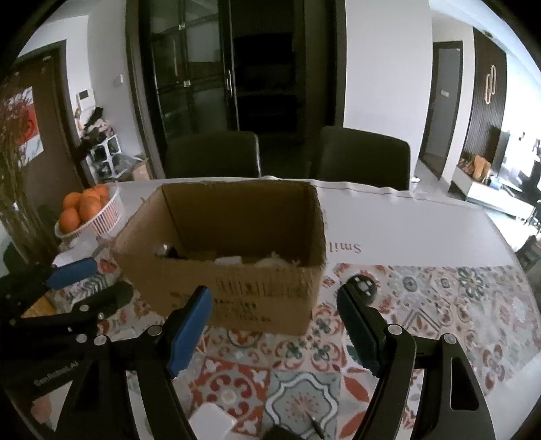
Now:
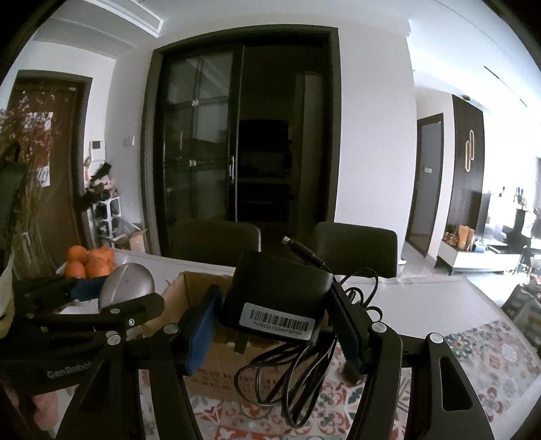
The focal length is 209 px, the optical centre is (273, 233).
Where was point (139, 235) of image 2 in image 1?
[142, 165]
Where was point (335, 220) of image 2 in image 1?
[344, 126]
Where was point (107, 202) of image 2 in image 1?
[104, 143]
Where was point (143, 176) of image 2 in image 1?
[137, 108]
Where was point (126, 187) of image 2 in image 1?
[122, 123]
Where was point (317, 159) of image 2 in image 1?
[323, 68]
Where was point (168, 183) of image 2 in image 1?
[166, 109]
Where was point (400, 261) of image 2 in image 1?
[413, 178]
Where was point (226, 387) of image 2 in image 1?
hidden
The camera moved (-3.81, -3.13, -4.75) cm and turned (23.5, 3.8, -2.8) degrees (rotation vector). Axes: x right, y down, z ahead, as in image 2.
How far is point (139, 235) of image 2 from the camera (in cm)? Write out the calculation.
Same point in image 1: (142, 165)
Lens distortion: too large to triangulate
Depth by eye ≈ 154.8 cm
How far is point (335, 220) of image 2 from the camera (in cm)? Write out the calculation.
Same point in image 1: (344, 126)
Lens distortion: too large to triangulate
Depth by eye ≈ 141.3 cm
